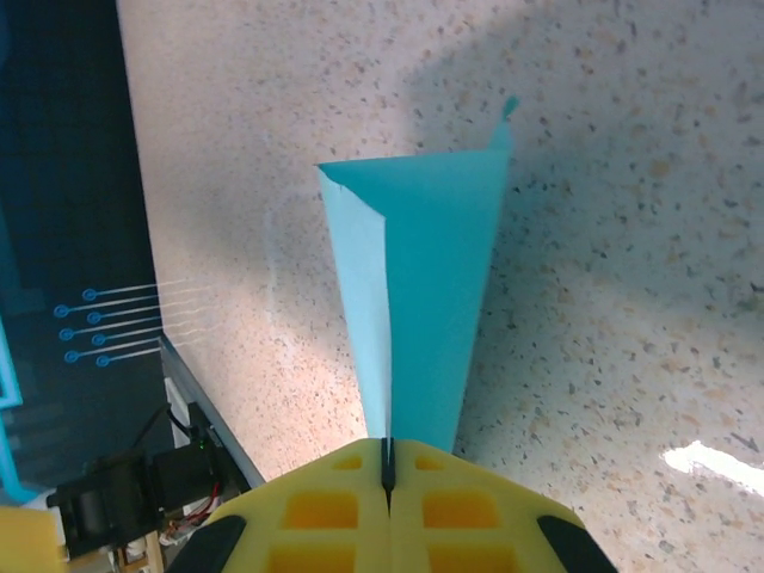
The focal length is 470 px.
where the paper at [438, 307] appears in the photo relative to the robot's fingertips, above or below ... above
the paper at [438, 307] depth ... 13.9 cm
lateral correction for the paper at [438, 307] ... 1.5 cm right
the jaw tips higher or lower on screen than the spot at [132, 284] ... lower
